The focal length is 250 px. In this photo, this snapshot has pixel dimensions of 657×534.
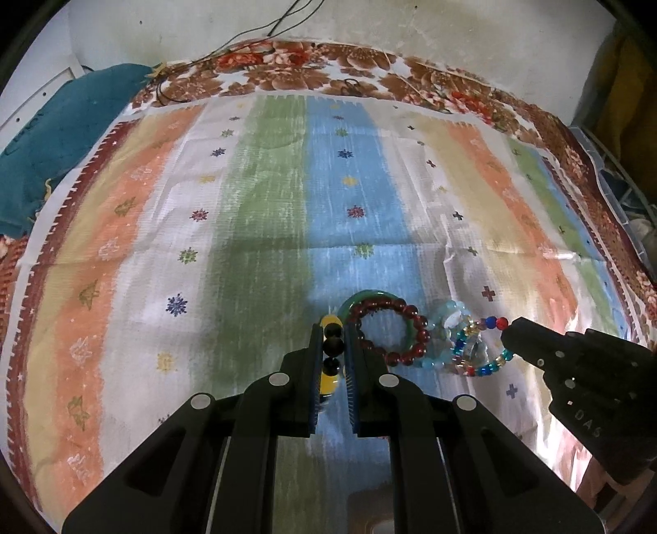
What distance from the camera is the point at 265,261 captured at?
0.247 m

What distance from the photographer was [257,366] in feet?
0.634

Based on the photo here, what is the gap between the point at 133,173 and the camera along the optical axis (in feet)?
0.945

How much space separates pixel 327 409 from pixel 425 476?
0.161 m

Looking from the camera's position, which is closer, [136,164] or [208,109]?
[136,164]

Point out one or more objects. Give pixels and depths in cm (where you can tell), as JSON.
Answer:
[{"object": "yellow-and-black bead bracelet", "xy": [331, 349]}, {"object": "dark red bead bracelet", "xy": [391, 330]}, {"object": "pale blue bracelet", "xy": [449, 325]}, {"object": "green bangle", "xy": [367, 296]}, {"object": "striped cloth", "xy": [263, 229], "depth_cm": 26.4}]

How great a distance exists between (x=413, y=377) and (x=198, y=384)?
18.6 cm

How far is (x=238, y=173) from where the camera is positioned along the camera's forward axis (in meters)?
0.300

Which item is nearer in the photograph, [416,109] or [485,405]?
[485,405]

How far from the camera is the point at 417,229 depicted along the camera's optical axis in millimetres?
285

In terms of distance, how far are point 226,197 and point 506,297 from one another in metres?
0.361

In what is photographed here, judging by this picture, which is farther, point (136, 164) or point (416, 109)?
point (416, 109)

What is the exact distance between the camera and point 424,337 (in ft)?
0.678

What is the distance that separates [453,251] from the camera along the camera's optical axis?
0.895 ft

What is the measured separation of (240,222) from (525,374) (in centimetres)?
36.9

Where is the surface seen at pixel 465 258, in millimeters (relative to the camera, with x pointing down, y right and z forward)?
(-15, 157, 271)

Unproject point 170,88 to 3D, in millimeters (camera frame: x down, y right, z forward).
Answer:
(-482, -429, 430)

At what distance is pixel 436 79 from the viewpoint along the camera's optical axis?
1.780ft
